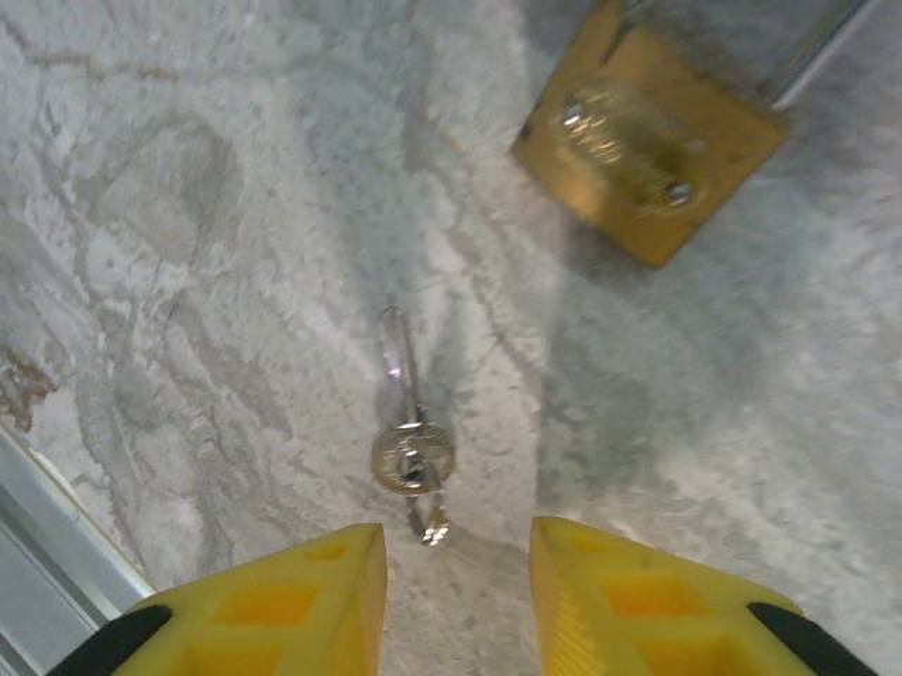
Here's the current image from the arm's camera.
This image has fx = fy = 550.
If a loop walks image rows from top to bottom, which of the padlock near [649, 155] or the key near [409, 451] does it hit first? the padlock
Discarding the one that sits lower in the picture, which of the padlock near [649, 155] or the key near [409, 451] is kept? the padlock
Suppose someone rolled the padlock near [649, 155] directly at the key near [409, 451]. Would it head toward the left or right of the photo? left
Leave the leftmost of the two items and take the other. Which one gets taken, the key near [409, 451] or the padlock near [649, 155]? the padlock
